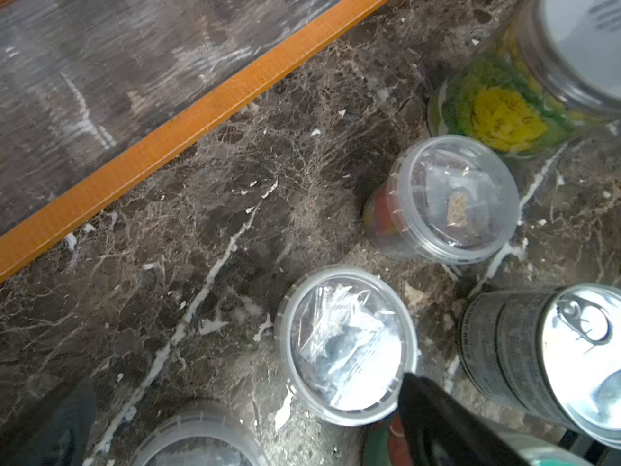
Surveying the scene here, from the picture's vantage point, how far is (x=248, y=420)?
0.663 feet

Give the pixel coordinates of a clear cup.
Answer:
(194, 457)

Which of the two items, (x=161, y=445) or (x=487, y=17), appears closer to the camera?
(x=161, y=445)

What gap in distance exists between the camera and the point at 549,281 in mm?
282

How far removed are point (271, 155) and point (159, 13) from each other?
14.8 cm

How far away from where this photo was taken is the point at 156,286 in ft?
0.654

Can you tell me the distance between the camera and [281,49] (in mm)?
231

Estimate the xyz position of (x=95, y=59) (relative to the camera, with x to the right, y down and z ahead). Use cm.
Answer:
(-16.6, -12.6, 21.3)

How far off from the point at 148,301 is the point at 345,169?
16.8 cm

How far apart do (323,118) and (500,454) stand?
0.731 feet

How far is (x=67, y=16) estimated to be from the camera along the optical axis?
0.212 metres

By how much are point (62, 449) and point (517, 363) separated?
0.721 feet

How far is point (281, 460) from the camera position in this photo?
0.203 m

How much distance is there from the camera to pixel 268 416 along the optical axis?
0.206 m

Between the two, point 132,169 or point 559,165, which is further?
point 559,165

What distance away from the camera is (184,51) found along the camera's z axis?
0.768 feet

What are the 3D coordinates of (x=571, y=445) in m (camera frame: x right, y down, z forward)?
(0.169, 0.131, 0.262)

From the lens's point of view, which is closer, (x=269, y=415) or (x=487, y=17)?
(x=269, y=415)
